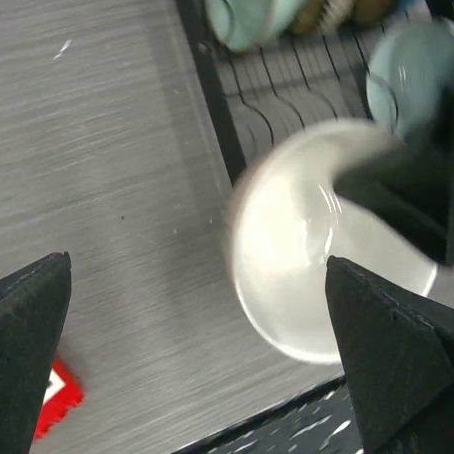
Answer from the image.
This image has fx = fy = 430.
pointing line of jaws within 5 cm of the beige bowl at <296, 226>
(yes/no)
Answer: No.
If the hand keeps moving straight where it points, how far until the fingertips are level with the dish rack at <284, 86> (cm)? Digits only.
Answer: 30.5
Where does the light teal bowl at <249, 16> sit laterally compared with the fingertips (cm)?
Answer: 4.6 right
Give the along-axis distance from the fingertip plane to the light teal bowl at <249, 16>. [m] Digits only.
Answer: 0.324
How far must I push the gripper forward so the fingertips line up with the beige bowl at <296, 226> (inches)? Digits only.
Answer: 3.0
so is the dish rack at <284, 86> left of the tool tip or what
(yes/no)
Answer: No.
